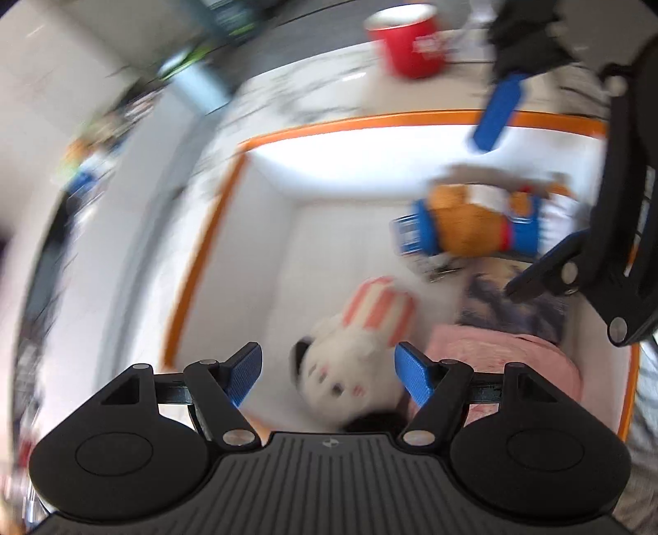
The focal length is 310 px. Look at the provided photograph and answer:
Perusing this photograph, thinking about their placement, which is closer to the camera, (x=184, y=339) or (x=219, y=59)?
(x=184, y=339)

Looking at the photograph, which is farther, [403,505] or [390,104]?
[390,104]

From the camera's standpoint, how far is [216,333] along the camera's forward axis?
0.801ft

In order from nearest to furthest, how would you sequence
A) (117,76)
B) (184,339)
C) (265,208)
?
(184,339), (265,208), (117,76)

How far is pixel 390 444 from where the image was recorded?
0.062 metres

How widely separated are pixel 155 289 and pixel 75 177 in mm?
1438

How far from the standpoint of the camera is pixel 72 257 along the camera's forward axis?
1161 mm

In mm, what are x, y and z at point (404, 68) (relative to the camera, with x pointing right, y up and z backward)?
(82, 256, -291)

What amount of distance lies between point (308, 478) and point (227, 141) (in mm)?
511

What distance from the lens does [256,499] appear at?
46 mm

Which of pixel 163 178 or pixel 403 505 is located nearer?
pixel 403 505

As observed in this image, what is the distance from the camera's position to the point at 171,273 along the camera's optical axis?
405mm

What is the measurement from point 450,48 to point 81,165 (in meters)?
1.745

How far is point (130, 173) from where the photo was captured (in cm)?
128.8

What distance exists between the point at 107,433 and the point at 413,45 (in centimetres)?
40.1

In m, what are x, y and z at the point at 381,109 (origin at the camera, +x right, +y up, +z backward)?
(0.053, 0.198, -0.303)

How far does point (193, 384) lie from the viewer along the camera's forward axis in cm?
8.4

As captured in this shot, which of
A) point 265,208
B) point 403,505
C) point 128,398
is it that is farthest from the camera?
point 265,208

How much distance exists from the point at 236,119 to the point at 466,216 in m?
0.443

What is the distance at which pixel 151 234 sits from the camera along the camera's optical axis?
1.362m

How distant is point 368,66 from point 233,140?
237 millimetres

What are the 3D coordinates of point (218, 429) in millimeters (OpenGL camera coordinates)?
(-28, -34, -66)

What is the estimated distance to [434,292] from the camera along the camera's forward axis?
23.0 cm
